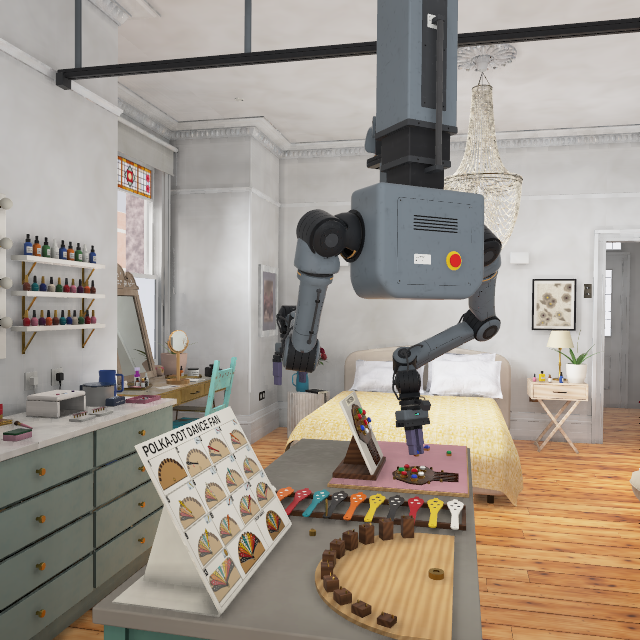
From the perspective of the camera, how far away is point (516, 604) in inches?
107.79

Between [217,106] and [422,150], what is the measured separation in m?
4.305

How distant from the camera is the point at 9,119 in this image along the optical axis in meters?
2.738

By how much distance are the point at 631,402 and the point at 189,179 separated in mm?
6442

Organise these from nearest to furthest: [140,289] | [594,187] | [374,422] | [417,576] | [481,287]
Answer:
[417,576], [481,287], [374,422], [140,289], [594,187]

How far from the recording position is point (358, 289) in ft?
5.110

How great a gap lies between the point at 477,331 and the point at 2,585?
179.2 cm

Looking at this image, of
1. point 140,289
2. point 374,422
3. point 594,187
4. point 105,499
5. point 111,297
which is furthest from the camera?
point 594,187

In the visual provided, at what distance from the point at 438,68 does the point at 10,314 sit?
2.187m

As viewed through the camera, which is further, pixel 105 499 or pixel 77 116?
pixel 77 116

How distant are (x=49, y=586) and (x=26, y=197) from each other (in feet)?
5.569

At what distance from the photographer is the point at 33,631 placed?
7.300ft

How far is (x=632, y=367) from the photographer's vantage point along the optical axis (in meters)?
8.284

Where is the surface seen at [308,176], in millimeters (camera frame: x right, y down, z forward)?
(-126, -1566, 6701)

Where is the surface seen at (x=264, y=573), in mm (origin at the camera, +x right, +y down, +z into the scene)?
(-103, 469, 1137)

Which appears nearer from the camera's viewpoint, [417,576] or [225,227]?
[417,576]

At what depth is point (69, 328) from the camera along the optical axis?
3.038 m

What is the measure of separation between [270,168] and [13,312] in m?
4.096

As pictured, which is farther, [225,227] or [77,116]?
[225,227]

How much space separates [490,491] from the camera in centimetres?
410.9

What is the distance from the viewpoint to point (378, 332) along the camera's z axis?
6.556 meters

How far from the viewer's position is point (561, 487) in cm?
455.8

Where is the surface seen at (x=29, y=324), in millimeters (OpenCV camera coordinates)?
(-1322, 20, 2793)
